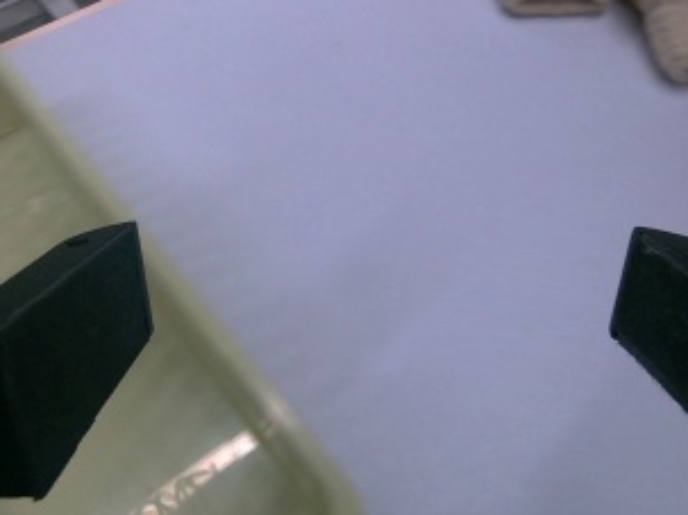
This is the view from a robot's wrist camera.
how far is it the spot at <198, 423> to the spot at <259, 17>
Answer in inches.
10.4 inches.
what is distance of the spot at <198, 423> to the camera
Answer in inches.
7.8 inches.
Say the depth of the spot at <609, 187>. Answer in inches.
10.5 inches.
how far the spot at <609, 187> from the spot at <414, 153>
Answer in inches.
4.2 inches.
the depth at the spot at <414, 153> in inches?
10.8 inches.
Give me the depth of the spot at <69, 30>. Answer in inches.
12.6 inches.
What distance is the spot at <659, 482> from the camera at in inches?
7.6 inches.
